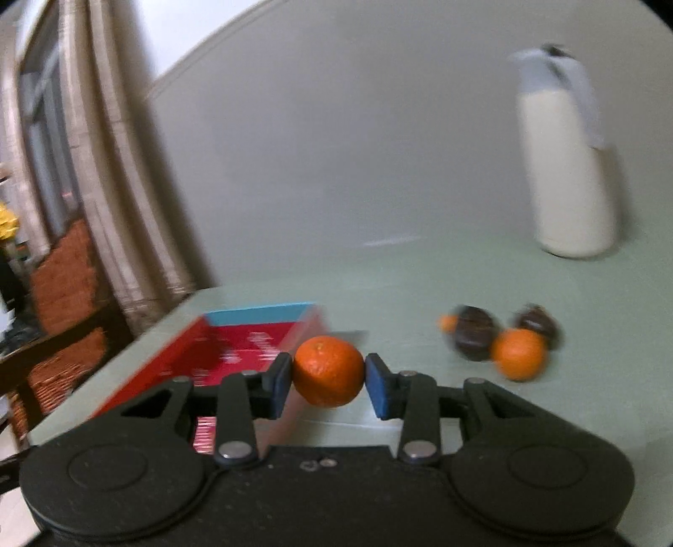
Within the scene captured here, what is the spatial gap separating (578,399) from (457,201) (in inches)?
14.72

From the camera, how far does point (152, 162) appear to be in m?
0.674

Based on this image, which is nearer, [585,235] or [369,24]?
[585,235]

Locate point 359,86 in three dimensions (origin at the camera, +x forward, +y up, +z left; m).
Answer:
(0.436, 0.327, -0.053)

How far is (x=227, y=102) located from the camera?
541 millimetres

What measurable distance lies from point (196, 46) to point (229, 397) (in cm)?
74.9

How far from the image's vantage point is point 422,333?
11.87 inches

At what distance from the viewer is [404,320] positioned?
333mm

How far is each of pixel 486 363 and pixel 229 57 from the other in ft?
2.222

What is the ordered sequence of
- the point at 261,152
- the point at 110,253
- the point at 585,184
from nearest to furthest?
1. the point at 585,184
2. the point at 261,152
3. the point at 110,253

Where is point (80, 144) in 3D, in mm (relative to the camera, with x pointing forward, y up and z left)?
(559, 366, 640)

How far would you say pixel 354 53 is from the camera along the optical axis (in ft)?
1.348

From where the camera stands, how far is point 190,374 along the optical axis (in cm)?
33.6

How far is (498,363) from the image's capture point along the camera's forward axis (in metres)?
0.199

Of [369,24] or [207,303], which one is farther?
[207,303]

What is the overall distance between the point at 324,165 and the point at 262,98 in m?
0.186

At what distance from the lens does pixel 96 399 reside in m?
0.360

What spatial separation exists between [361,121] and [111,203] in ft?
2.001

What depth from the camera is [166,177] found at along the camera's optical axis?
0.693 meters

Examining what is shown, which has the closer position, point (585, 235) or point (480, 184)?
point (585, 235)

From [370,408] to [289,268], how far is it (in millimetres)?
458

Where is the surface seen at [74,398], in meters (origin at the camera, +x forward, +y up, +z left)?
(0.377, -0.191, 0.430)

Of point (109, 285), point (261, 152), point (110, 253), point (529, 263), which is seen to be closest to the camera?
point (529, 263)
